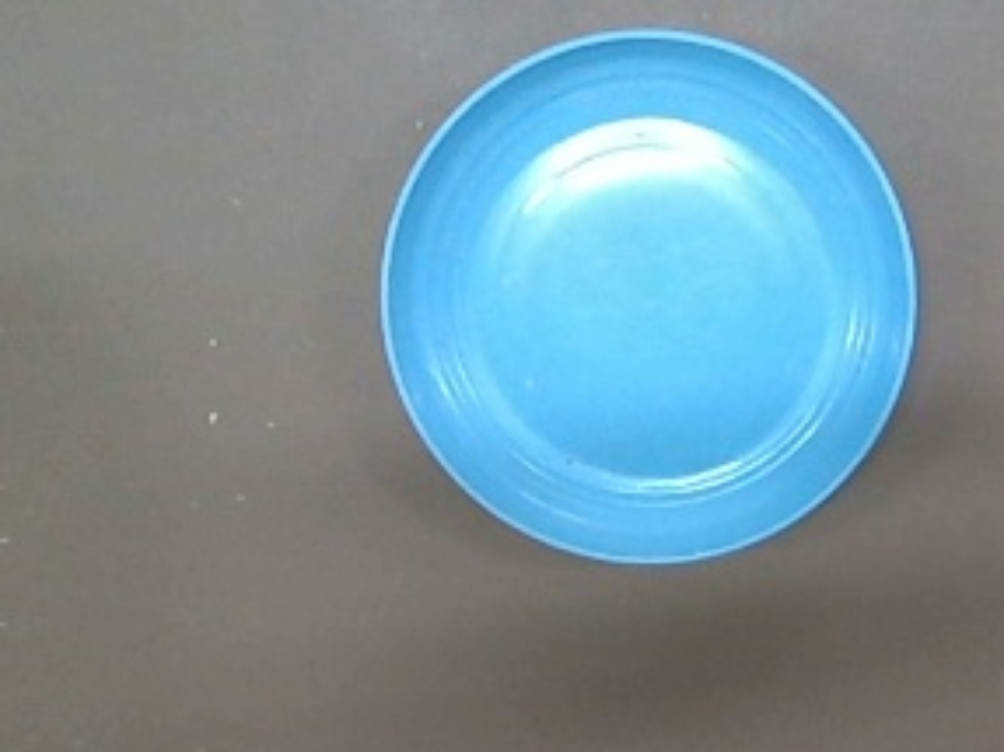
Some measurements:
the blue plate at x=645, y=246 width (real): 20 centimeters
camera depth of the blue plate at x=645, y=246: 52 centimeters
